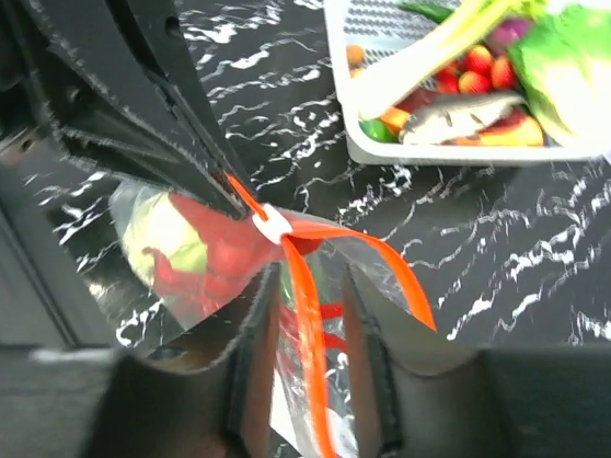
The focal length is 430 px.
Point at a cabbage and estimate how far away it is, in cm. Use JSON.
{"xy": [567, 61], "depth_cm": 48.4}
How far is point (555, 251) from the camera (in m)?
0.581
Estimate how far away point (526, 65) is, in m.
0.504
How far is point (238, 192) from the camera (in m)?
0.184
